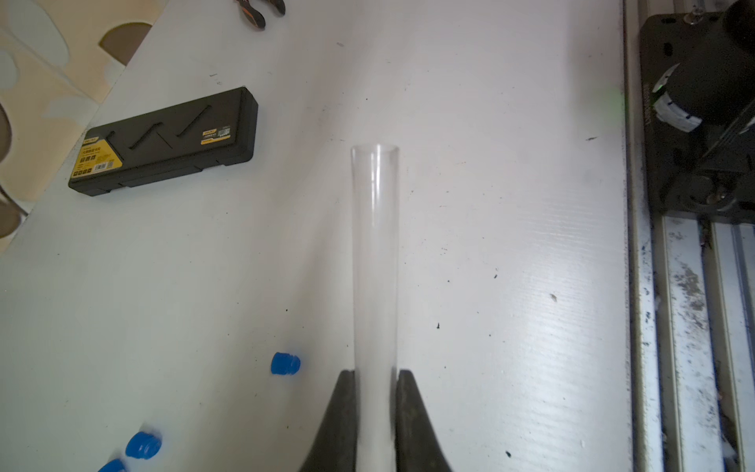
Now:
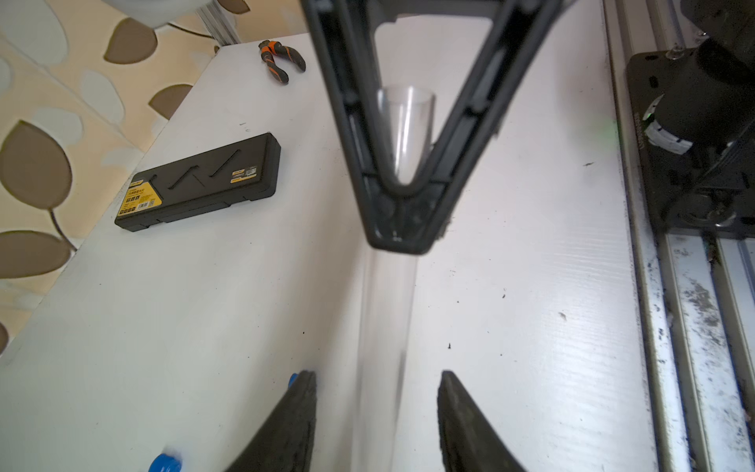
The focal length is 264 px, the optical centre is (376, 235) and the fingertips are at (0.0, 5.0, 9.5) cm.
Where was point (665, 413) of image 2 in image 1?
[644, 393]
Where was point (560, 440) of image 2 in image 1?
[542, 418]
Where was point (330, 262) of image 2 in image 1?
[316, 236]
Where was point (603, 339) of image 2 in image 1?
[591, 321]
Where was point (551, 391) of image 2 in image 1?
[537, 372]
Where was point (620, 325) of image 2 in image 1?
[609, 308]
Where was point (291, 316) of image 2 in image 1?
[273, 293]
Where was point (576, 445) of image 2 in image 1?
[557, 422]
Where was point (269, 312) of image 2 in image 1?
[249, 288]
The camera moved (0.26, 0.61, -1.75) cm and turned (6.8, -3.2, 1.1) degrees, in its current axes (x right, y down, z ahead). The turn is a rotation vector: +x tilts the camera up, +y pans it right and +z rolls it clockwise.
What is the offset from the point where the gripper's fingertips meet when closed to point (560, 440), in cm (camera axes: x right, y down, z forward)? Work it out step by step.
Same point in image 1: (542, 418)
Lens distortion: small
Without the rotation = (542, 418) rotated by (-6.8, 3.2, -1.1) degrees = (586, 474)
Disparity in y = 474 − 440 = 34 px
Pixels from centre = 474 − 235 = 239 px
Depth = (focal length × move down − pixels from centre × move ahead) / disparity = (264 × 0.61 − 239 × (-1.75)) / 34 = (161.04 − (-418.25)) / 34 = 579.29 / 34 = 17.0 cm
Right of the camera ≈ 11.9 cm
Down from the camera ≈ 12.4 cm
Offset = (right, down, depth) − fingertips = (11.9, 12.4, 17.0) − (0.0, 5.0, 9.5) = (11.9, 7.4, 7.5) cm
Would closing now pinch that exact spot? no
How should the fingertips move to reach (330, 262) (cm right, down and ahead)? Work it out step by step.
Same point in image 1: (316, 236)
Lens distortion: small
Without the rotation = (316, 236) rotated by (-6.8, 3.2, -1.1) degrees = (331, 268)
Disparity in y = 268 − 262 = 6 px, too small to triangulate
Depth ≈ 28.0 cm
Right of the camera ≈ -4.9 cm
Down from the camera ≈ 2.7 cm
Offset = (right, down, depth) − fingertips = (-4.9, 2.7, 28.0) − (0.0, 5.0, 9.5) = (-4.9, -2.3, 18.5) cm
Would closing now pinch that exact spot? no
